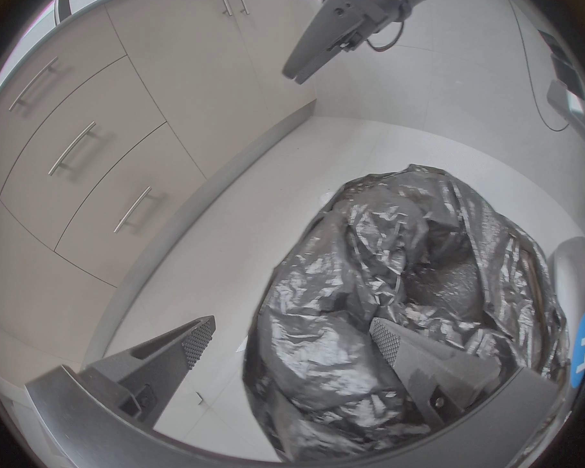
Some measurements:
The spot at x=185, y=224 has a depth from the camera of 0.541 meters.
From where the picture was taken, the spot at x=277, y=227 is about 0.470 meters away.
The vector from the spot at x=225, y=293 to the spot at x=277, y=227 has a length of 0.227 meters.
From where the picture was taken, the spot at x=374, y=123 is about 0.739 meters away.
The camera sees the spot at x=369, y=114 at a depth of 0.732 meters.
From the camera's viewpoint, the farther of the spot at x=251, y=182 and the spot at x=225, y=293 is the spot at x=251, y=182.
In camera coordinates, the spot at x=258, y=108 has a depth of 0.548 meters.
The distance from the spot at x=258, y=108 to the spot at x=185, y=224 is 0.520 meters.
